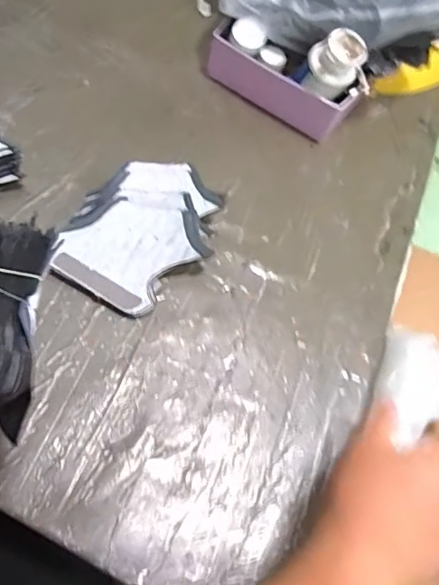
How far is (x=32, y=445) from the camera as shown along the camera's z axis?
0.42 meters

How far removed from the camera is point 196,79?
62.4cm

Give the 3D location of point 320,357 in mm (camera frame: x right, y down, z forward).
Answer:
(87, 55, 503)

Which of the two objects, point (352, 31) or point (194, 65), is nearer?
point (352, 31)

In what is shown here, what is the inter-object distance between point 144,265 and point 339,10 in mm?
322

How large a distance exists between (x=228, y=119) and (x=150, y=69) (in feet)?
0.40

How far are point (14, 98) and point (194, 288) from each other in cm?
30.1

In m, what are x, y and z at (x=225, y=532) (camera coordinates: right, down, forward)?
(0.001, 0.180, 0.426)

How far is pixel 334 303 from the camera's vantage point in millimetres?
527

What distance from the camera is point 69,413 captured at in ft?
1.42

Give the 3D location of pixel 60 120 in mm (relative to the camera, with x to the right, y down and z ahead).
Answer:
(-179, -195, 558)

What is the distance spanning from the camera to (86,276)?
47.3 centimetres

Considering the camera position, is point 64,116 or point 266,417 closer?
point 266,417

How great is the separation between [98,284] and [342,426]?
24.3cm

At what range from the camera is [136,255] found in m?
0.48

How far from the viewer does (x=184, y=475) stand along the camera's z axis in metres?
0.44

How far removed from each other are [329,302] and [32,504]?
1.030 feet

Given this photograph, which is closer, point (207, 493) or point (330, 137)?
point (207, 493)

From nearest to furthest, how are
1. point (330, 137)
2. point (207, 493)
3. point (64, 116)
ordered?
point (207, 493)
point (64, 116)
point (330, 137)

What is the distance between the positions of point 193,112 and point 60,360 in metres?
0.33

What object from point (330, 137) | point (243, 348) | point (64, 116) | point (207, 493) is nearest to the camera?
point (207, 493)

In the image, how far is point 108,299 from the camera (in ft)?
1.55

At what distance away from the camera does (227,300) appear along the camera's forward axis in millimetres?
511
